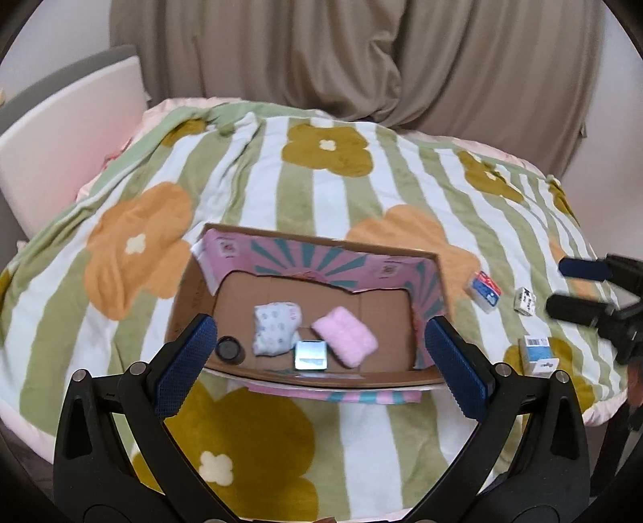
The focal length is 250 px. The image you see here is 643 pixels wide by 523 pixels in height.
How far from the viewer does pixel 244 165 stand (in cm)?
54.9

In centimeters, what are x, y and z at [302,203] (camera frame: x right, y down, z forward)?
(-3.7, -8.8, 48.2)

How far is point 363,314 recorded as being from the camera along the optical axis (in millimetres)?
372

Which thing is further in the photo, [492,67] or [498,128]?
[498,128]

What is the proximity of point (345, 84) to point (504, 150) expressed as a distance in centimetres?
82.4

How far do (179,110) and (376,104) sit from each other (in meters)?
0.630

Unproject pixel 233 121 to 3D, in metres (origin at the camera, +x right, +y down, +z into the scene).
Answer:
(-0.256, -0.369, 0.624)

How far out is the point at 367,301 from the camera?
387 mm

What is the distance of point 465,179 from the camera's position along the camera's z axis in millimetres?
644

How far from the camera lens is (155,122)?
0.540 metres

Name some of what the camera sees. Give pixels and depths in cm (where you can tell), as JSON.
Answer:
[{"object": "small white cube", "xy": [525, 300], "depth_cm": 38.1}, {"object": "patterned white pouch", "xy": [275, 328], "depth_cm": 31.0}, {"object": "blue-and-white carton", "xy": [539, 356]}, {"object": "pink pouch", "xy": [345, 336], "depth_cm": 31.6}, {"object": "shallow cardboard box", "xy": [193, 290], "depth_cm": 28.8}, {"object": "flower-striped blanket", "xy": [281, 181], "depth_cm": 51.7}]

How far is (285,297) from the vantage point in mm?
379

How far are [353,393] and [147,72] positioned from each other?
1.098 metres

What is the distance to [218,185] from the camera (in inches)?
19.51

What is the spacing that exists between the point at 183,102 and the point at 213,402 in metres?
0.905

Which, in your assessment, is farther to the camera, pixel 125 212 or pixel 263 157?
pixel 263 157

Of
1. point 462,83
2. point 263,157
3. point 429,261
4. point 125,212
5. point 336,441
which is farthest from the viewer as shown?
point 462,83

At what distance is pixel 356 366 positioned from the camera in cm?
31.0
